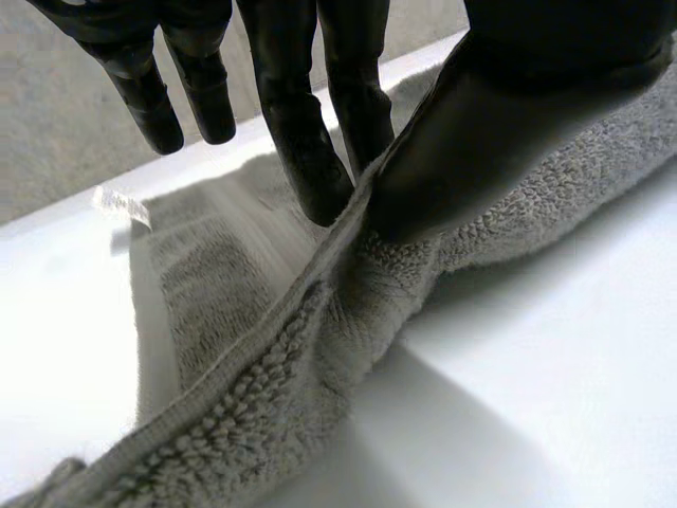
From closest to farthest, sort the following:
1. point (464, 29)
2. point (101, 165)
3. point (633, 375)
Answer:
point (633, 375) → point (101, 165) → point (464, 29)

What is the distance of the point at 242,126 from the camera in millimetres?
663

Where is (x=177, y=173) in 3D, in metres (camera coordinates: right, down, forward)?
(-0.222, -0.116, 0.566)

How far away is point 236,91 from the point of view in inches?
26.13

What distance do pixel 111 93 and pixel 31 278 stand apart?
298mm

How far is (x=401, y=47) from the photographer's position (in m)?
0.79

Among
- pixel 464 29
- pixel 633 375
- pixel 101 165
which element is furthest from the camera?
pixel 464 29

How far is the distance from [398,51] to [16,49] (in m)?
0.60

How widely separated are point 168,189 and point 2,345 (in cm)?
25.2

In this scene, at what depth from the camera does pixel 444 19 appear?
0.82 metres

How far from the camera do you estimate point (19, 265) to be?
448mm

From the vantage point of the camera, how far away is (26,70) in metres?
0.52

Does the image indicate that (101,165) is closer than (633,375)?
No

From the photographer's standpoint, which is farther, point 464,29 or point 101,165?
point 464,29

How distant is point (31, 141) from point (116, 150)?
101 mm

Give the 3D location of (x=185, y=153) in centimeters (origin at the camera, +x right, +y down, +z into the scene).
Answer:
(-23.2, -15.6, 62.3)

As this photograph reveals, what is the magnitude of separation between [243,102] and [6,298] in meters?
0.44

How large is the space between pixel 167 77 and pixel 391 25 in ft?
1.37

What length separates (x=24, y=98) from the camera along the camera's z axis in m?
0.53

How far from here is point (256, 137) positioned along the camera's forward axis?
0.60 meters

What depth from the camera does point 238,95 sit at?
2.190ft

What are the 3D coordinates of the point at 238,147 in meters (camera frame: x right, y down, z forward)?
(-0.143, -0.156, 0.588)
